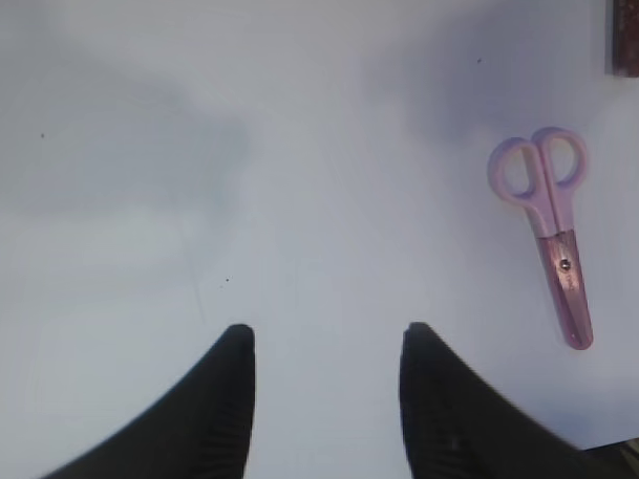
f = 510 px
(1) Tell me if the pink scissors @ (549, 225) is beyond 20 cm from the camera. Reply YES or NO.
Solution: YES
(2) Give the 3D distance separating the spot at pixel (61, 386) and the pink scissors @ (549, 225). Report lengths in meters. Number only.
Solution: 0.269
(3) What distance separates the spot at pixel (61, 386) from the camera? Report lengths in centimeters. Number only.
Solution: 26.9
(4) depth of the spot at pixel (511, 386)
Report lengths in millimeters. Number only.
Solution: 296
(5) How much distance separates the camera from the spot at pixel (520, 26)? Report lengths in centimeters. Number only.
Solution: 26.9
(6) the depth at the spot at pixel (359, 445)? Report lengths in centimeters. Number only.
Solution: 29.1
